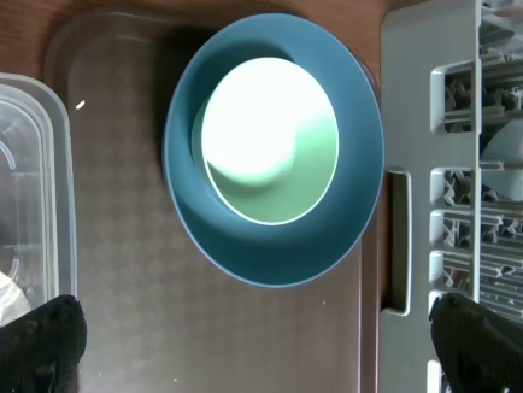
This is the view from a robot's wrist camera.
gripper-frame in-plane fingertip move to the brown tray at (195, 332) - Left by 1.9 inches, down by 6.8 inches.
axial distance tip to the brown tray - 5.9 inches.
